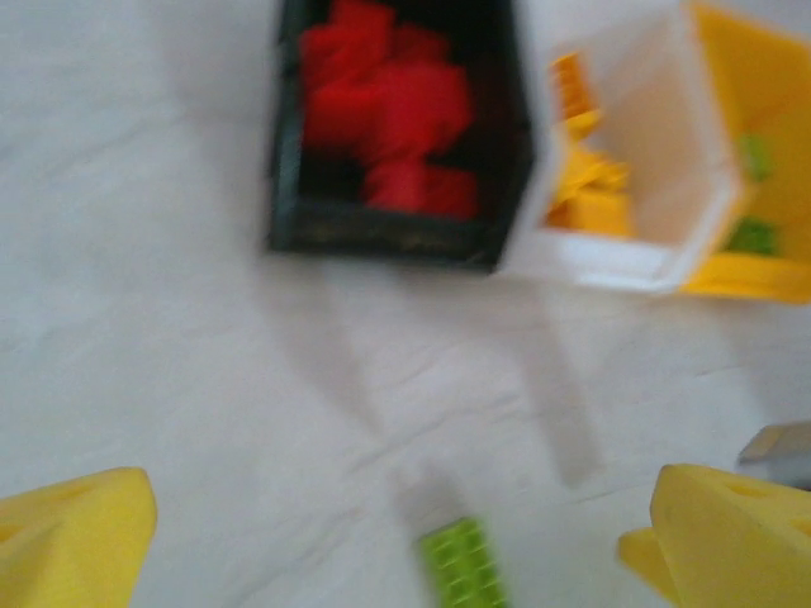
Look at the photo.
(1) Distance of the black bin at (382,234) from the gripper fingertips? In centimetres, please. Just the number.
Solution: 16
